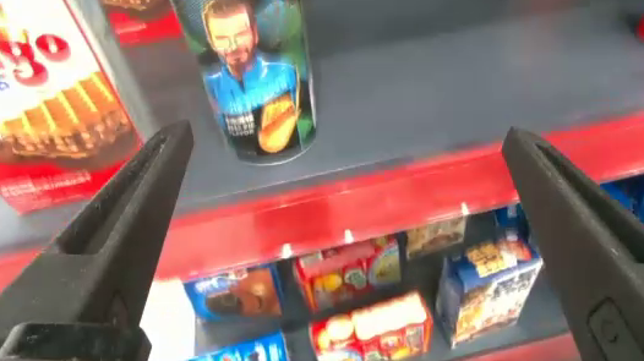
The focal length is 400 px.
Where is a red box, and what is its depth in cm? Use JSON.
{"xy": [374, 337], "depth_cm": 46.4}
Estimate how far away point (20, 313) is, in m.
0.07
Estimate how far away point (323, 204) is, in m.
0.24
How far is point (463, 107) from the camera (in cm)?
27.3
